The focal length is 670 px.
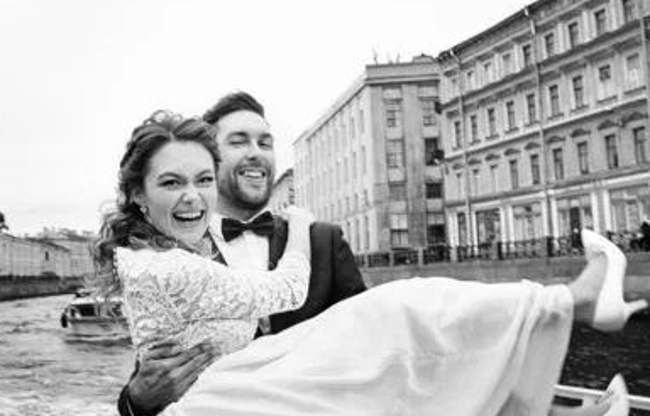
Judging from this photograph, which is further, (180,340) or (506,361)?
(180,340)

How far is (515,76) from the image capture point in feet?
116

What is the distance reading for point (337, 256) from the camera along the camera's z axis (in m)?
2.39

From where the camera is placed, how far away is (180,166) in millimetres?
2011

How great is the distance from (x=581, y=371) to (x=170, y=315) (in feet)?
41.0

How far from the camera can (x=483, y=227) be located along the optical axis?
3794 centimetres

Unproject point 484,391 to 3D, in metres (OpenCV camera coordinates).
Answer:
(0.36, 0.42, 1.57)

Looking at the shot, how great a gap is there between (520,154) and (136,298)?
115ft

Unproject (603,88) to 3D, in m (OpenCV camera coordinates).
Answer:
(12.47, -5.38, 30.97)

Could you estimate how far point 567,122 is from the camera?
32490 mm

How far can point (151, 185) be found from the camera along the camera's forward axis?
2.04 meters

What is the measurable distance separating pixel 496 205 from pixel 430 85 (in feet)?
34.6

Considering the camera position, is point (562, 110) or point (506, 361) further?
point (562, 110)

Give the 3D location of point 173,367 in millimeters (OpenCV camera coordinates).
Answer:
(-417, 439, 1826)

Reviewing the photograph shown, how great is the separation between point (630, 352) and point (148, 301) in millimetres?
14690

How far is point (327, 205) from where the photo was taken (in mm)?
42083

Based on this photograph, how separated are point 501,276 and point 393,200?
54.8ft

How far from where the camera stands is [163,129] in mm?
2099

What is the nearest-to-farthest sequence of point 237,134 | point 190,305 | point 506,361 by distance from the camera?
point 506,361 → point 190,305 → point 237,134

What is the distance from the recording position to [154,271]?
1.82 m

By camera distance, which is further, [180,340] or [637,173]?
[637,173]

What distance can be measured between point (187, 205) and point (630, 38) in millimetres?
31488

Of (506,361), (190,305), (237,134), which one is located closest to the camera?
(506,361)
